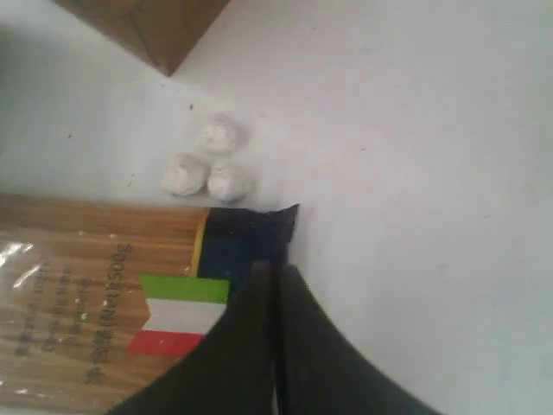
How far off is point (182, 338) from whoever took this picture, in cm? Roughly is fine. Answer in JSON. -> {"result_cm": 17}
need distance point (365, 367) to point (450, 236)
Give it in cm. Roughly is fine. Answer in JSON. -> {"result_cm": 14}
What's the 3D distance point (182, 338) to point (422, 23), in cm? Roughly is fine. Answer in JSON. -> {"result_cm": 19}
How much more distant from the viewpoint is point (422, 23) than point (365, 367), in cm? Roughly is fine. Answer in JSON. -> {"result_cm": 15}
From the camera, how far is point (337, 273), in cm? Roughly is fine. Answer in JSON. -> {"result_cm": 19}
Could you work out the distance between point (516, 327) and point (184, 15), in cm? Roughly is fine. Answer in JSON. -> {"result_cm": 21}
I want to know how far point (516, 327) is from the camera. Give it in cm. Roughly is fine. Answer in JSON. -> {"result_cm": 18}
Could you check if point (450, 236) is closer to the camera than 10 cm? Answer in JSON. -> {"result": false}
